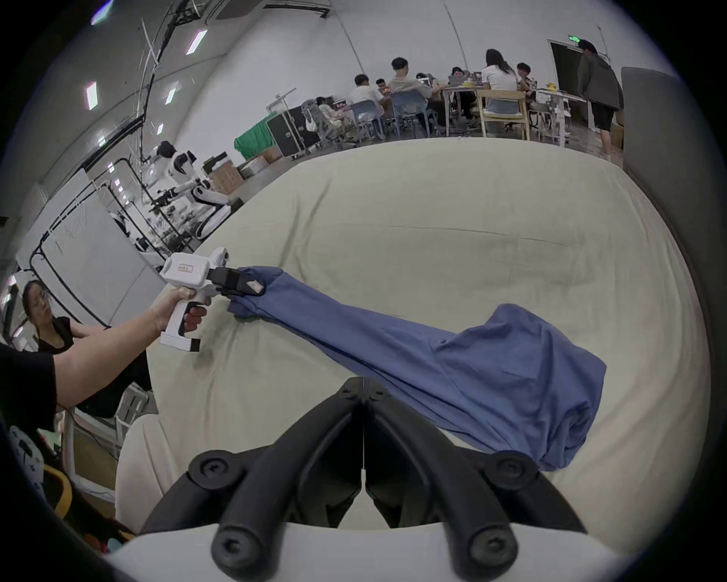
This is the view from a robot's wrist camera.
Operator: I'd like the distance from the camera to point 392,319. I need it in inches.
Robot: Close to 11.9 in.
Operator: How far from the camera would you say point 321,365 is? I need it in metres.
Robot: Looks like 0.295 m.
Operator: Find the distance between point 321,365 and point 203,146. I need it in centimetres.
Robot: Close to 964.8 cm.
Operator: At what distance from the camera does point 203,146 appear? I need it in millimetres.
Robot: 5418 mm, roughly.
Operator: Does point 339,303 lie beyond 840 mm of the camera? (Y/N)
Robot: N.
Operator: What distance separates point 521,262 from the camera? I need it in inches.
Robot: Somewhere near 11.4 in.
